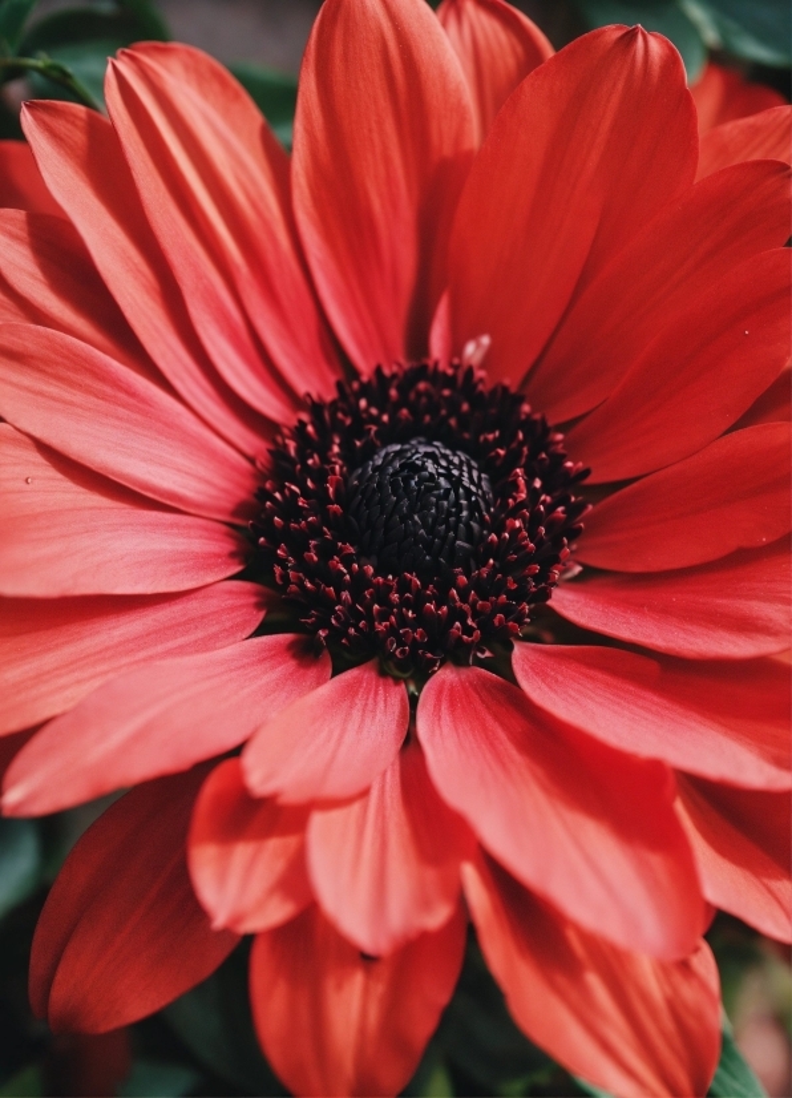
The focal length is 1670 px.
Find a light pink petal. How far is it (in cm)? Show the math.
Pixel: (221, 216)
Opposite edges: (149, 43), (298, 394)
Size in pixels = sqrt((298 - 149)**2 + (394 - 43)**2) = 381 px
Real size ~ 2.9 cm
Distance from the camera = focal length * real size / size in pixels = 1670 * 2.9 / 381 = 12.7 cm
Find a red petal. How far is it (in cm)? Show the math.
Pixel: (566, 186)
Opposite edges: (460, 348), (657, 37)
Size in pixels = sqrt((657 - 460)**2 + (348 - 37)**2) = 368 px
Real size ~ 2.7 cm
Distance from the camera = focal length * real size / size in pixels = 1670 * 2.7 / 368 = 12.3 cm
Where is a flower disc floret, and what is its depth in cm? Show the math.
Pixel: (419, 516)
Opposite edges: (262, 561), (581, 468)
Size in pixels = sqrt((581 - 262)**2 + (561 - 468)**2) = 332 px
Real size ~ 2.6 cm
Distance from the camera = focal length * real size / size in pixels = 1670 * 2.6 / 332 = 13.1 cm
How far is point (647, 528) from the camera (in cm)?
12.6
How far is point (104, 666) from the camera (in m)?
0.110
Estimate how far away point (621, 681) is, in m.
0.115
